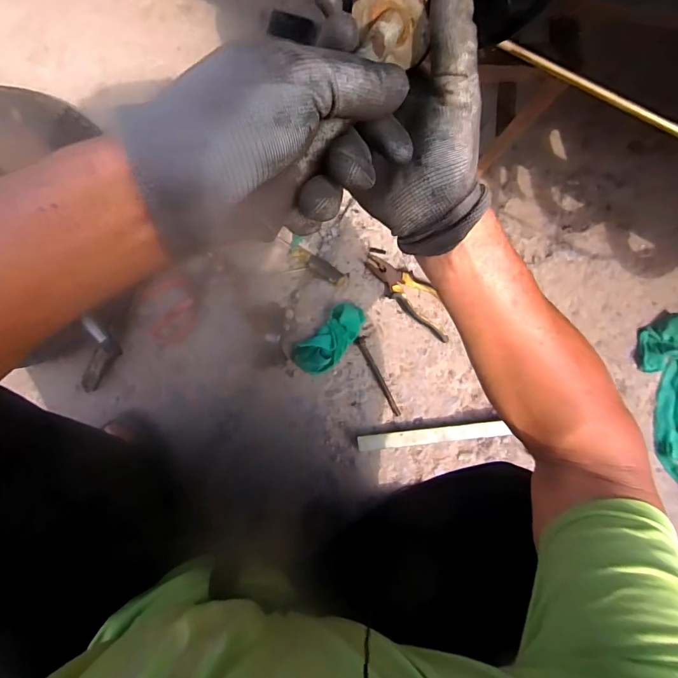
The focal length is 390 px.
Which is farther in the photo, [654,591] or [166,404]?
[166,404]

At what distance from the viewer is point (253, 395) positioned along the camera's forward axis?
69.4 centimetres

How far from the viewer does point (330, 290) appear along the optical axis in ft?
2.309

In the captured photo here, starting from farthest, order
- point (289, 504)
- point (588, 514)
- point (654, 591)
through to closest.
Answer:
point (289, 504), point (588, 514), point (654, 591)

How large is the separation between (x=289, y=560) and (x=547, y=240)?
72.2 centimetres

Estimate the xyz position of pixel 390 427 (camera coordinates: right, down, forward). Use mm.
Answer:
(94, 159, 713)

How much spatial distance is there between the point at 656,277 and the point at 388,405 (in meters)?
0.551

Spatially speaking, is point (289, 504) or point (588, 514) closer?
point (588, 514)

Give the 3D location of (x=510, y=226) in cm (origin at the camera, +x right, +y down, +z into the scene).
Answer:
(31.4, -20.7, 72.2)

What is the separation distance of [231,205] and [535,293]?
229 mm

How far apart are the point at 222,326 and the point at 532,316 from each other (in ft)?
1.776

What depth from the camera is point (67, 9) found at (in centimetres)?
72.5

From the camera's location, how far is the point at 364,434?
2.319 ft

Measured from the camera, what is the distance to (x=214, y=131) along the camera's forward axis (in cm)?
15.3

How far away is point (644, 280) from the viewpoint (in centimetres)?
73.3

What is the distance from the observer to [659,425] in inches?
28.26

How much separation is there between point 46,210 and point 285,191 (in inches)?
3.87

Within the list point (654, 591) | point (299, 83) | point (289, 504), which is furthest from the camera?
point (289, 504)

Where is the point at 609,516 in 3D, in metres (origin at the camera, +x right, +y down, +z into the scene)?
(0.176, 0.115, 0.256)

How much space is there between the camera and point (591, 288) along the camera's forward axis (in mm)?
725

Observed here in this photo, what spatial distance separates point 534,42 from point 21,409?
66.9 cm

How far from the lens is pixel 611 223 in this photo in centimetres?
71.8
